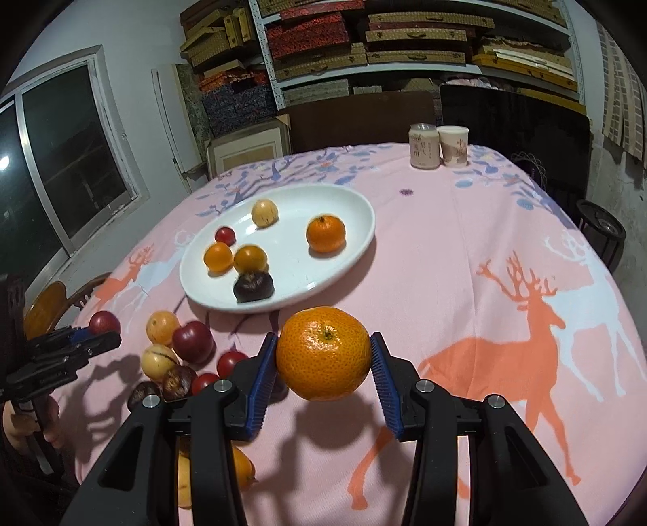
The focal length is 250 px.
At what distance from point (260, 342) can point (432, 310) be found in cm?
15.9

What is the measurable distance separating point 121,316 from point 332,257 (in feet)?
1.08

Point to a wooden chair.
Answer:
(48, 307)

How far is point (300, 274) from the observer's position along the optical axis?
27.0 cm

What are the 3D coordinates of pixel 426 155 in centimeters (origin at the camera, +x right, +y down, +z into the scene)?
(20.6, -24.5, 43.4)

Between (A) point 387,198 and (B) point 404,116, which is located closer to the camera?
(A) point 387,198

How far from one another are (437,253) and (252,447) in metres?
0.26

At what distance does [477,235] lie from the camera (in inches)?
10.36

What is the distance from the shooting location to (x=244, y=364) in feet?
0.30

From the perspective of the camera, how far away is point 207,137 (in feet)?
4.83

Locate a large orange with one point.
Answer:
(323, 357)

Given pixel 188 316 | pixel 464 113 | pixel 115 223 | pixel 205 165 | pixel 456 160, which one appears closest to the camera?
pixel 188 316

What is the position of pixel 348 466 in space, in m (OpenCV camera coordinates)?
(0.015, 0.121, 0.124)

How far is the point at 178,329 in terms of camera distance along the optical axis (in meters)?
0.20

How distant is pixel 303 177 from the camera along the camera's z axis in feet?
1.73

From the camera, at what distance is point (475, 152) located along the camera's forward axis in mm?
495

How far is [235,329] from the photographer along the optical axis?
0.770 feet

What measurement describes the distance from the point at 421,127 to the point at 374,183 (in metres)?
0.17

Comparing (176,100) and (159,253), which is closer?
(159,253)
